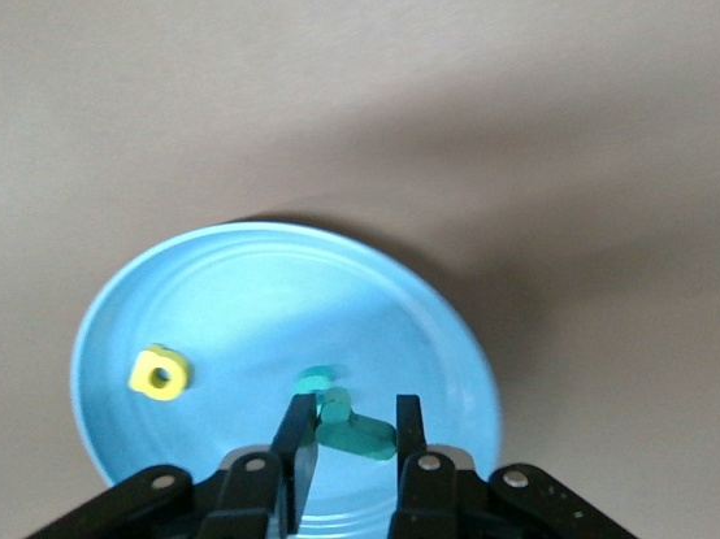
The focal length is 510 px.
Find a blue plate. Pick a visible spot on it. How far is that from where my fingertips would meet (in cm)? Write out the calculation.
Where the fingertips would meet: pixel (354, 423), depth ≈ 16.4 cm
Blue plate: pixel (261, 301), depth ≈ 22.8 cm
Ahead = object depth - fingertip depth = 22.8 - 16.4 = 6.4 cm
Right of the fingertips ≈ -4.6 cm
Down from the fingertips ≈ -3.1 cm
Total distance = √(ahead² + right² + down²) = √(6.4² + (-4.6)² + (-3.1)²) = 8.5 cm
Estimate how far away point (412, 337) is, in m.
0.225
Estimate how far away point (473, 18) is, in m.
0.192
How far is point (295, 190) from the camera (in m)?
0.218
